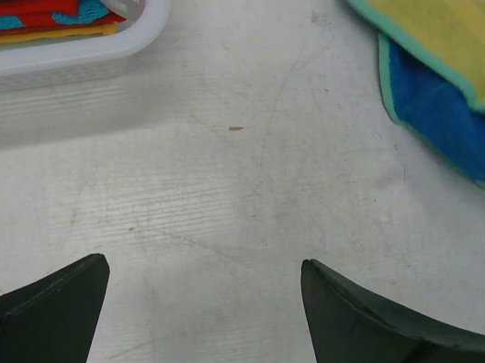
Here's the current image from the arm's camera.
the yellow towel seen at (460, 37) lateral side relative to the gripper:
right
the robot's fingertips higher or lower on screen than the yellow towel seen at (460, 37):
lower
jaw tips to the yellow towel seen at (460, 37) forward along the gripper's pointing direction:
224 millimeters
